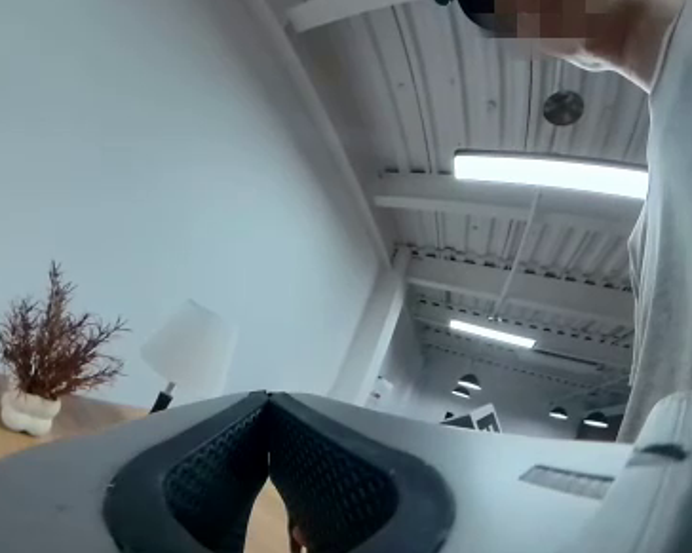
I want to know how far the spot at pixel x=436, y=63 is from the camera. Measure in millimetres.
Roughly 1575 mm.
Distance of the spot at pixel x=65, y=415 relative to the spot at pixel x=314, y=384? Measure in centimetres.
Approximately 217.0 cm.
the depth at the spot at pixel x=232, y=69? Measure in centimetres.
I'd estimate 111.9 cm.
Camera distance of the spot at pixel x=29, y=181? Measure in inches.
It's 19.7 in away.
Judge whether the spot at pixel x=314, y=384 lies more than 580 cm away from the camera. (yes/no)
no
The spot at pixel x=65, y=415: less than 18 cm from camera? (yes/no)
no
